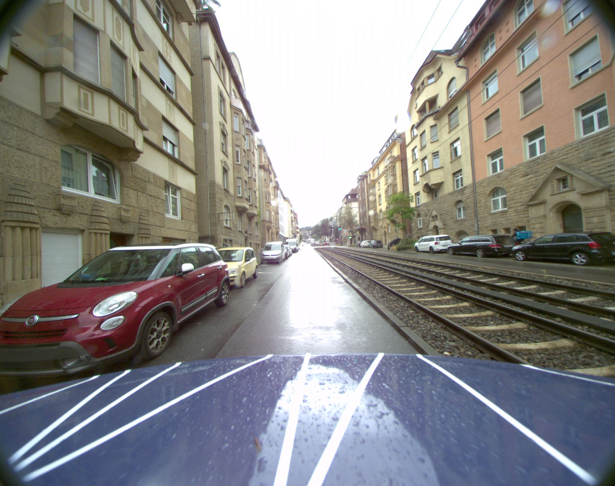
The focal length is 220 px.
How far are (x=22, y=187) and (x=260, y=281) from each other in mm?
7379

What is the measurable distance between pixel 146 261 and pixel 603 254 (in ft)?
51.4

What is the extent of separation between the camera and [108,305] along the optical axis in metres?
2.74

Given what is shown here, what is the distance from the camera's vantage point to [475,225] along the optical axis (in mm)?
20928

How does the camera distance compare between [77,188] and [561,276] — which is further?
[561,276]

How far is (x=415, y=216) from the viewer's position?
1269 inches

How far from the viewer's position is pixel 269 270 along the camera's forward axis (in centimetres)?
1399

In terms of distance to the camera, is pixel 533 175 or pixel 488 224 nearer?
pixel 533 175

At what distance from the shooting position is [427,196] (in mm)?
28768

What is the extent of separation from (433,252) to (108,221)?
873 inches

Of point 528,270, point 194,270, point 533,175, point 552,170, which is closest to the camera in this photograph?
point 194,270

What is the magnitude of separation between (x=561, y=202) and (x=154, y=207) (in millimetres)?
23242

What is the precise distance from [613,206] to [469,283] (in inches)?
468

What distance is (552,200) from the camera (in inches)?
556

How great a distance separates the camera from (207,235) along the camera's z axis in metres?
16.3

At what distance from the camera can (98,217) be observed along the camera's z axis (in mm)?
6958

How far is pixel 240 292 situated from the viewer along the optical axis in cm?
791

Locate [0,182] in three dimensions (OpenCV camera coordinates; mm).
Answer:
(-6926, -1409, 4849)

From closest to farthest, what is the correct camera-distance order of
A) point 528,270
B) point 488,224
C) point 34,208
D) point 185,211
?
point 34,208, point 528,270, point 185,211, point 488,224

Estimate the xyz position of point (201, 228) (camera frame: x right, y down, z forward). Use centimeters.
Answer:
(-813, -128, 1634)

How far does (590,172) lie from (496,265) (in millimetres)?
7765

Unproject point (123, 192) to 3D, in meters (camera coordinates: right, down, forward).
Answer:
(-6.96, -2.01, 8.13)

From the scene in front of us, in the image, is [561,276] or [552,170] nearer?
[561,276]
